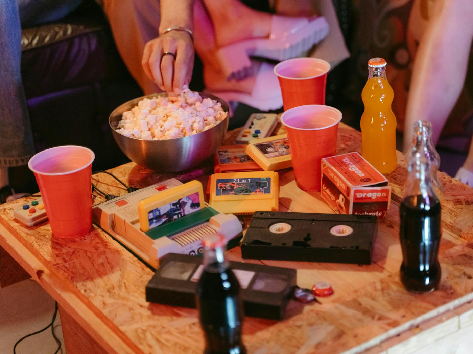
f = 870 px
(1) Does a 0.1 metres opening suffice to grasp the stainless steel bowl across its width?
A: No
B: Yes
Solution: A
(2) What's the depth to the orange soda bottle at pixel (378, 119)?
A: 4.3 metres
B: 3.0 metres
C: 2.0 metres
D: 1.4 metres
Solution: D
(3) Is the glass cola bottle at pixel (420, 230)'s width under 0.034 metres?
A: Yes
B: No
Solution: B
